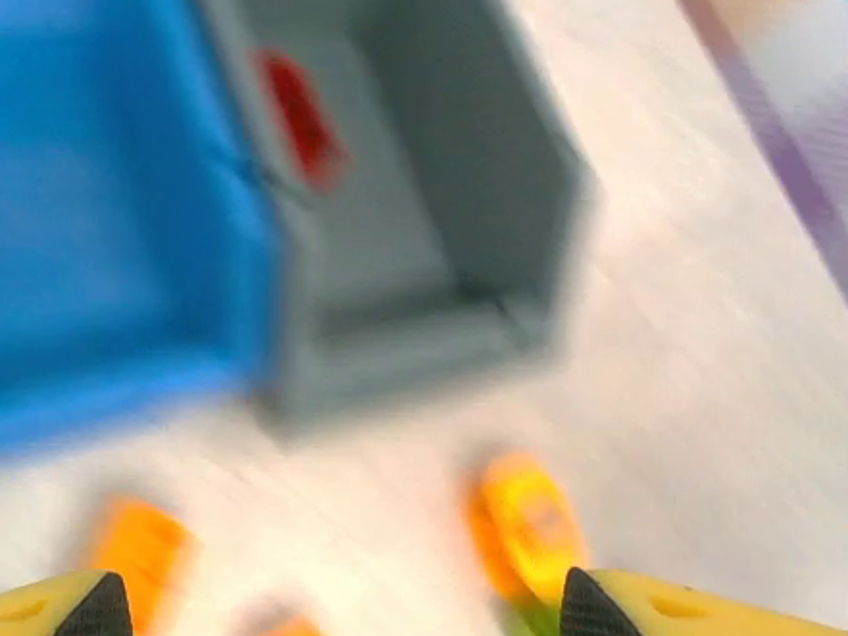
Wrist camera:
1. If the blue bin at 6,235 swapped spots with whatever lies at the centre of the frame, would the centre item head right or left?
Left
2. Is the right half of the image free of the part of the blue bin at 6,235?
Yes
